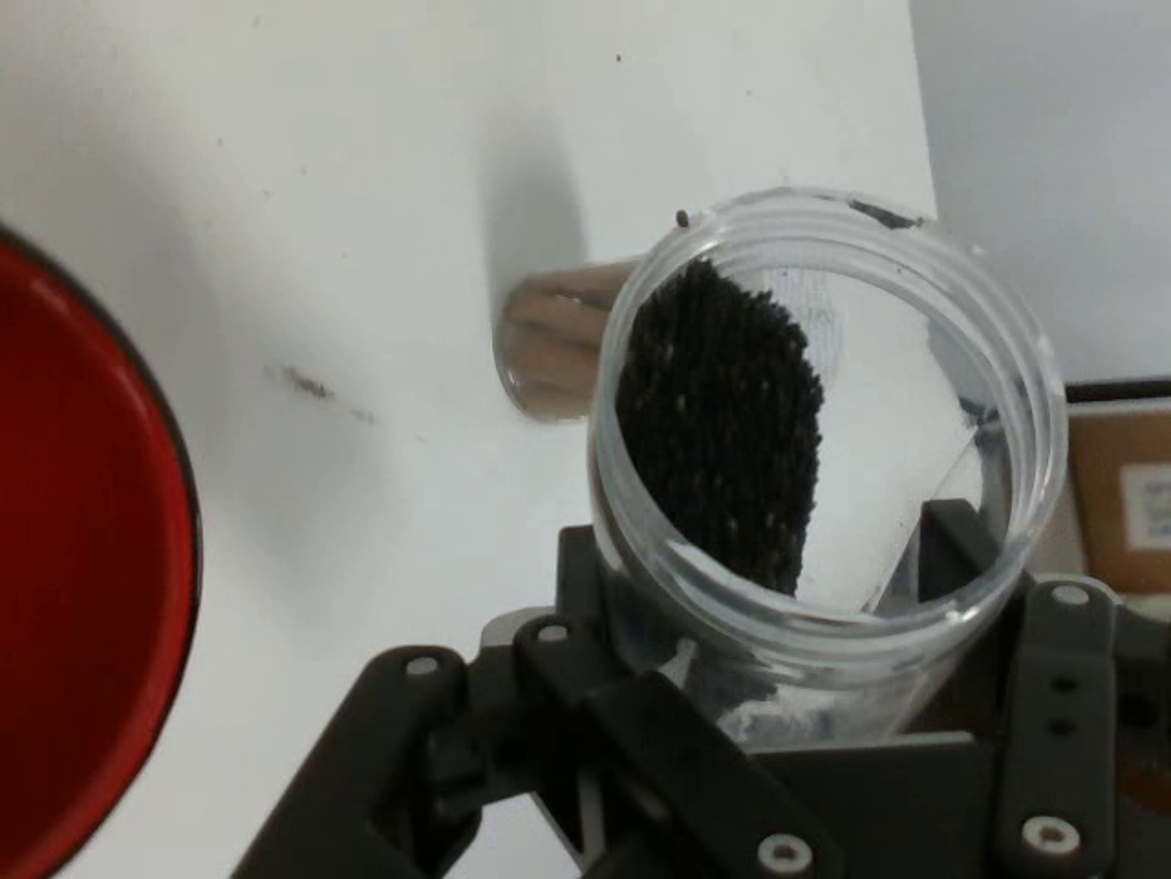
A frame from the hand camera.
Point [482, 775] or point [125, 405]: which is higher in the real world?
Point [482, 775]
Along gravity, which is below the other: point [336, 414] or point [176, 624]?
Point [336, 414]
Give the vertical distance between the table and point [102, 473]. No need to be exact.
Roughly 0.05 m
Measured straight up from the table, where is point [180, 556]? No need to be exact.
Roughly 0.06 m
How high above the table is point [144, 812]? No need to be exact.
Roughly 0.00 m
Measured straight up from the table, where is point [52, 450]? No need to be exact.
Roughly 0.04 m
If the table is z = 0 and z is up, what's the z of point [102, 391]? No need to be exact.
Roughly 0.05 m
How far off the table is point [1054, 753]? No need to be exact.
Roughly 0.26 m
